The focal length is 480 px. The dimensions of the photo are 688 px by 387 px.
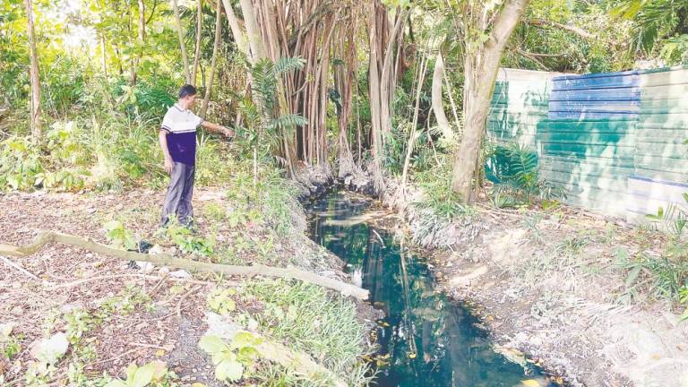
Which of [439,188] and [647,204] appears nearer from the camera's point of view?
[647,204]

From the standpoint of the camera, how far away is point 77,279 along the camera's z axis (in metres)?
2.98

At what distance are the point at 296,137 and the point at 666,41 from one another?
553 centimetres

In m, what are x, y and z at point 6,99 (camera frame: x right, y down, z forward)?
(-4.50, -1.25, 6.38)

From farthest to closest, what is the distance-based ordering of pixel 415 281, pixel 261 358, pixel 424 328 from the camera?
pixel 415 281
pixel 424 328
pixel 261 358

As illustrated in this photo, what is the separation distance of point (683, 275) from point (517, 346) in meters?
1.24

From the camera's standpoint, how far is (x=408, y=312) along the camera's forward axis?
14.0 feet

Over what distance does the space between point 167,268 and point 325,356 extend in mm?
1231

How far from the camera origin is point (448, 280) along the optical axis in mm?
4867

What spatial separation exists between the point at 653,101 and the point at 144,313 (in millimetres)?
4682

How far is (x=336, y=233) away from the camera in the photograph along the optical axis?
6.48 metres

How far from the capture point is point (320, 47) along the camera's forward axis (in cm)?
807

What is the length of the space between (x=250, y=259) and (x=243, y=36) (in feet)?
13.9

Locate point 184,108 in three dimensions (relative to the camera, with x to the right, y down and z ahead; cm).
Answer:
(-126, -67, 378)

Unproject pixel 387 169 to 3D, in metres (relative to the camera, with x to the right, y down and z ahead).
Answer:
(0.71, -0.39, 7.84)

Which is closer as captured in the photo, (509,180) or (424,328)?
(424,328)

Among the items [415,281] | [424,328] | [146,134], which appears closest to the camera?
[424,328]

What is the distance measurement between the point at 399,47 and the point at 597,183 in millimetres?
4085

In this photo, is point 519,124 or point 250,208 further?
point 519,124

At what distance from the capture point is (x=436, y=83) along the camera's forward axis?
7.34 metres

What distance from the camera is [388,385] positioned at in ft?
10.5

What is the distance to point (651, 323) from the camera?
3.22 m

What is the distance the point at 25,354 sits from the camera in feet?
7.53
